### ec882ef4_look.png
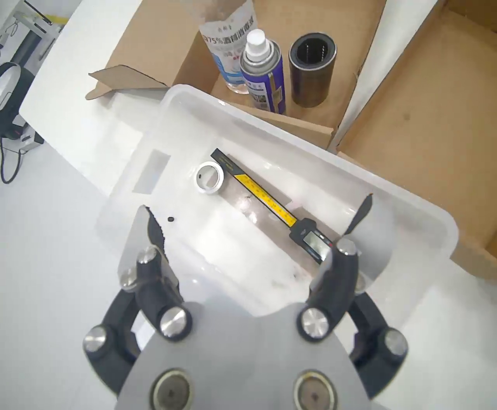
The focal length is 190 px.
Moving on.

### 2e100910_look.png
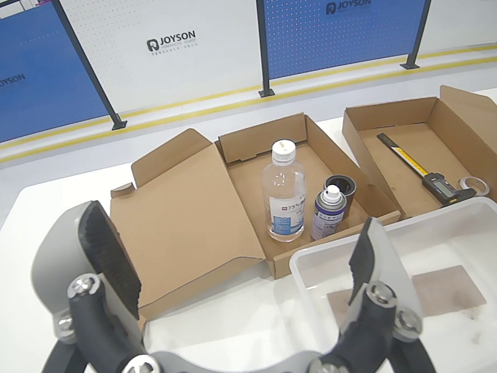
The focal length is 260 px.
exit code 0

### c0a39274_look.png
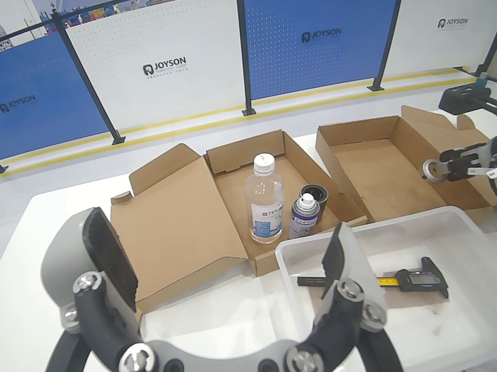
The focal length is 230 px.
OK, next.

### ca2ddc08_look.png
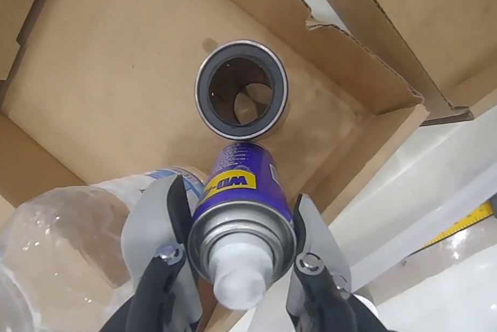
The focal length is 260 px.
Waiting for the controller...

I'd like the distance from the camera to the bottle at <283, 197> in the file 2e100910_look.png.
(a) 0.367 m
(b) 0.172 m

(a) 0.367 m

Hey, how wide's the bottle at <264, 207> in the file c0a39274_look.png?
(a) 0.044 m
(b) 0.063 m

(b) 0.063 m

